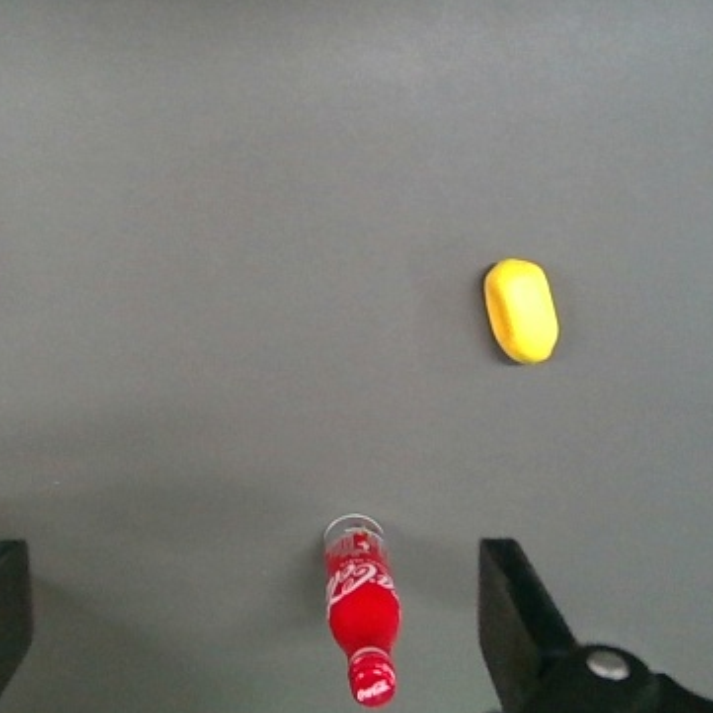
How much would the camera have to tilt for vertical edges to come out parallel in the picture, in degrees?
76 deg
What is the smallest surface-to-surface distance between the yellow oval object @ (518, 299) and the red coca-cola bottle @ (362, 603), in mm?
169 mm
